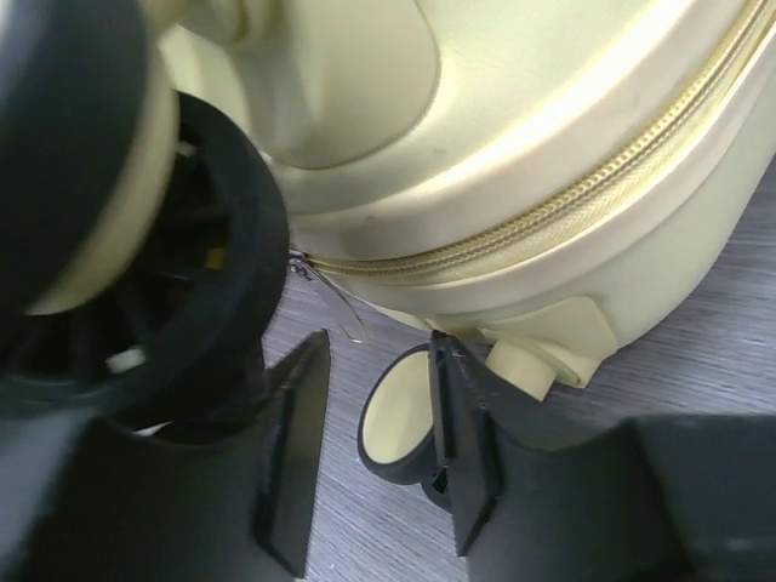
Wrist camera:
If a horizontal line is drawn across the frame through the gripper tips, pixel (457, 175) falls above it.
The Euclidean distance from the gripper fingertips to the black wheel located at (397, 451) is 4.3 cm.
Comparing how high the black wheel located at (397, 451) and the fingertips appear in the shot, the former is lower.
